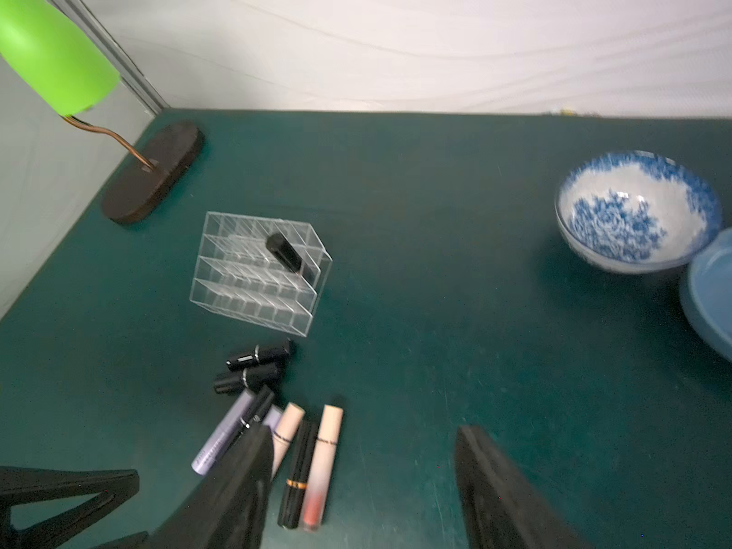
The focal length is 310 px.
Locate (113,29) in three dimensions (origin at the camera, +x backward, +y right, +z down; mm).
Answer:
(-541, -466, -422)

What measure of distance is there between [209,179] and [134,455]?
39.1 cm

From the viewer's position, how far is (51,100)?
0.331 m

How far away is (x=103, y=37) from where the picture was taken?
0.540m

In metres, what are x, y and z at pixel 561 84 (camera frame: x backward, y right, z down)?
(-0.395, 0.247, -0.226)

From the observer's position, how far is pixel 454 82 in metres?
0.439

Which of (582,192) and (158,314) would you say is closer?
(582,192)

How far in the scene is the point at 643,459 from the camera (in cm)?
25.2

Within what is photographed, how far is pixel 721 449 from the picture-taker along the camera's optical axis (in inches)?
9.64

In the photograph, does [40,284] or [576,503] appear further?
[40,284]

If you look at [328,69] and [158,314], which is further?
[328,69]

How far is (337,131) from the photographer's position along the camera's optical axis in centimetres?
50.1

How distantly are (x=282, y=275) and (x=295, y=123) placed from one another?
29.0 centimetres

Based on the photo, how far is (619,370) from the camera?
0.920ft

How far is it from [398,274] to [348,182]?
161 mm

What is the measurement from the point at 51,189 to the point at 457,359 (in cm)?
73.2

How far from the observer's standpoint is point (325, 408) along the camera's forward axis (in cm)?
30.8

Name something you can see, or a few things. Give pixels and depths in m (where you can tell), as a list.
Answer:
- blue-and-white bowl [636, 214]: 0.313 m
- clear organizer [259, 276]
